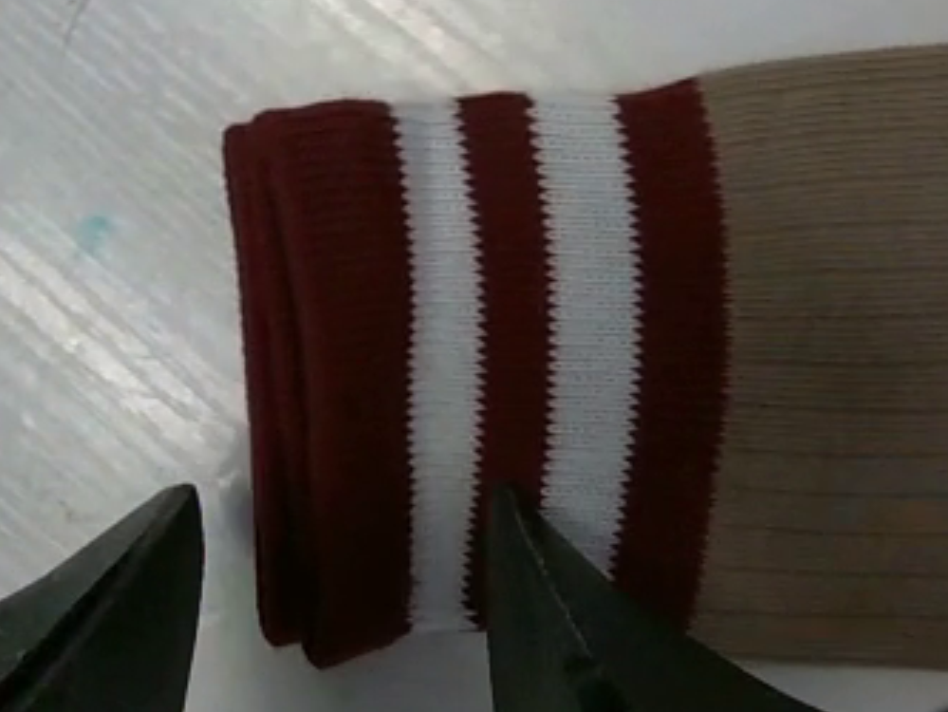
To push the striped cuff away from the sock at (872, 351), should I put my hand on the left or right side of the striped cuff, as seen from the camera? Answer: right
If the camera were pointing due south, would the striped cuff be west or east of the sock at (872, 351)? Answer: east
